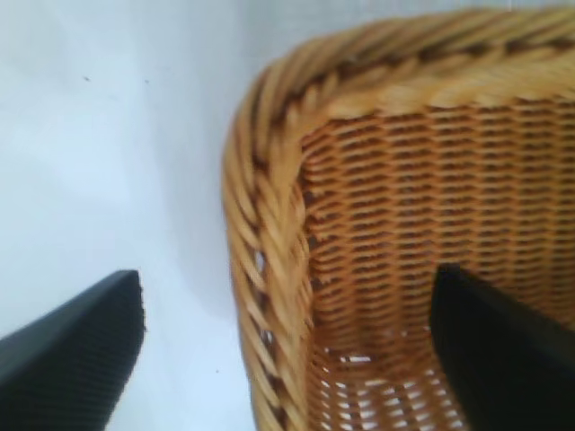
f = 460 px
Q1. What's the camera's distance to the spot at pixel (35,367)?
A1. It's 7.4 cm away.

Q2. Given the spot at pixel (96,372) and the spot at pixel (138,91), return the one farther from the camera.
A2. The more distant is the spot at pixel (138,91).

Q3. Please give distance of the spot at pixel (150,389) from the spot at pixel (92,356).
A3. Roughly 14.0 cm in a straight line.

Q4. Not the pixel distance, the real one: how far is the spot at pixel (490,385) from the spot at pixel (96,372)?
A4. They're about 8.1 cm apart.

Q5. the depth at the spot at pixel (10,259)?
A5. I'd estimate 19.0 cm.

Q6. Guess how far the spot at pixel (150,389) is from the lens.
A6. Maybe 22.0 cm.

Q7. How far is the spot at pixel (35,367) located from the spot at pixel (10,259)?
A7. About 13.8 cm.

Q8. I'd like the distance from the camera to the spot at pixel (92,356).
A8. Roughly 9.5 cm from the viewpoint.

